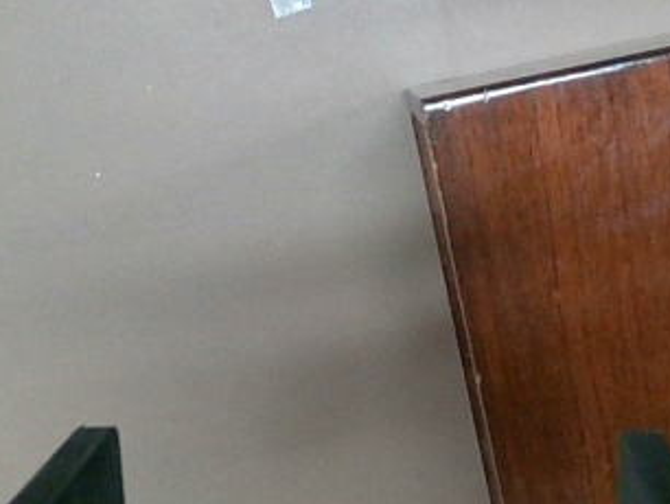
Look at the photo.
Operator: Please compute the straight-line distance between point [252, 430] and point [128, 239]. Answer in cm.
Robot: 14.8
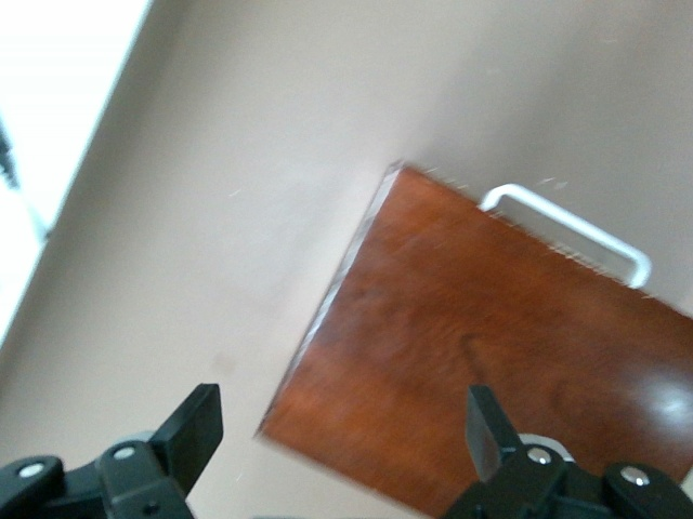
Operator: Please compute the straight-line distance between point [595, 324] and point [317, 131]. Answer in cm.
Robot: 37.2
